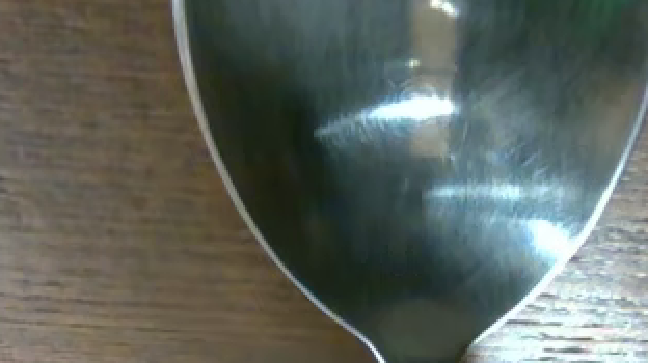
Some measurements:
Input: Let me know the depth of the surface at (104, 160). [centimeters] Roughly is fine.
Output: 8 cm
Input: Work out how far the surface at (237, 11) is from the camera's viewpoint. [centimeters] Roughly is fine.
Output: 7 cm
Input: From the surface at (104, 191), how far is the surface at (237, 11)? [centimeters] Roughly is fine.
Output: 3 cm
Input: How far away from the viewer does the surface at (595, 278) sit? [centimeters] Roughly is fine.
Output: 8 cm
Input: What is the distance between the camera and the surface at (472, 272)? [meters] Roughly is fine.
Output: 0.08 m
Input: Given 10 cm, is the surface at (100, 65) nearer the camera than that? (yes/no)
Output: yes
